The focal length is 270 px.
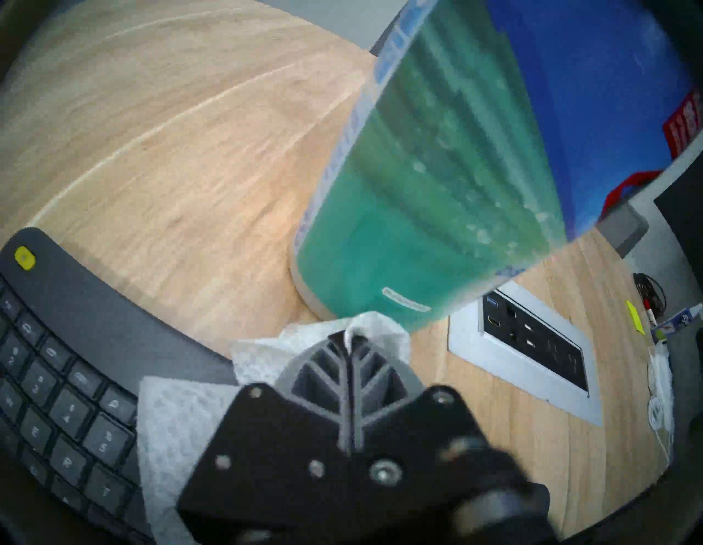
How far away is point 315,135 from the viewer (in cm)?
25.9

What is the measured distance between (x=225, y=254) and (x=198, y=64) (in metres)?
0.244

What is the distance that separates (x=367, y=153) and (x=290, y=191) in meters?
0.128

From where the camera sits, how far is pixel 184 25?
11.33 inches

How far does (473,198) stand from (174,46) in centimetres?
37.8

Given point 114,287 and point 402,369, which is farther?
point 114,287

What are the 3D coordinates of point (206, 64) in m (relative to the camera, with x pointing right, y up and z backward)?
(-0.154, 0.220, -0.252)

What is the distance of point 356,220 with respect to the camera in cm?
10.2

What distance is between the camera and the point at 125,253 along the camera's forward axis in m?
0.128

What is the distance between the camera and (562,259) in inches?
15.41

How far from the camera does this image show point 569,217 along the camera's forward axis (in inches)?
2.66

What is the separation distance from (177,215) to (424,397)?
164 millimetres

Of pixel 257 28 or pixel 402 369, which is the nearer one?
pixel 402 369

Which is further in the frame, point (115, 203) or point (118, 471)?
point (115, 203)

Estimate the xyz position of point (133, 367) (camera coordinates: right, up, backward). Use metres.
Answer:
(-0.082, -0.039, -0.090)

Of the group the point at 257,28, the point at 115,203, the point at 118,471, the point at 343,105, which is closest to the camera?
the point at 118,471

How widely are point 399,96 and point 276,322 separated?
4.79 inches

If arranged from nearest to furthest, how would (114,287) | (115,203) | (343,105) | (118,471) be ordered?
(118,471), (114,287), (115,203), (343,105)

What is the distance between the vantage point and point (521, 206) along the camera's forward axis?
6.8cm

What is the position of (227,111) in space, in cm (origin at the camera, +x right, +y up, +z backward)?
(-10.8, 13.8, -22.2)

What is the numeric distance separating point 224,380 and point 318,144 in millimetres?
223

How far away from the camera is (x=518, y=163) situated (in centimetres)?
6.1

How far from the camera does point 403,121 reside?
7.4 centimetres
